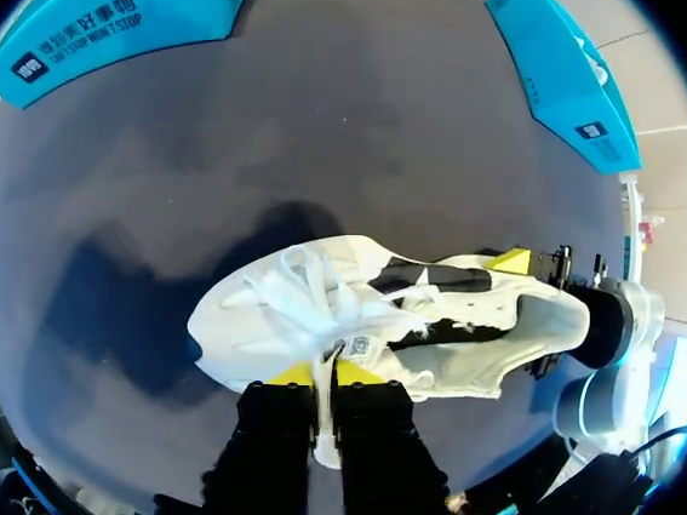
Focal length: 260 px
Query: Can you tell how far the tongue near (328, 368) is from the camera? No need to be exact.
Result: It's roughly 10 cm from the lens.
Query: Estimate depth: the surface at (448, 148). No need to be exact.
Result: Close to 22 cm.
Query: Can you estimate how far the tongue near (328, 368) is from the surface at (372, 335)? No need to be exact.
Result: Roughly 3 cm in a straight line.
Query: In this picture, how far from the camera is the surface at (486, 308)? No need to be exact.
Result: The surface at (486, 308) sits about 17 cm away.
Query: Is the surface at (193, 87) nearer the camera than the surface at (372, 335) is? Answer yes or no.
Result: no
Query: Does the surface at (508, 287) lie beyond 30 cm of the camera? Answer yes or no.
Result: no
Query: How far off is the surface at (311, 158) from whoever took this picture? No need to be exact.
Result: The depth is 19 cm.
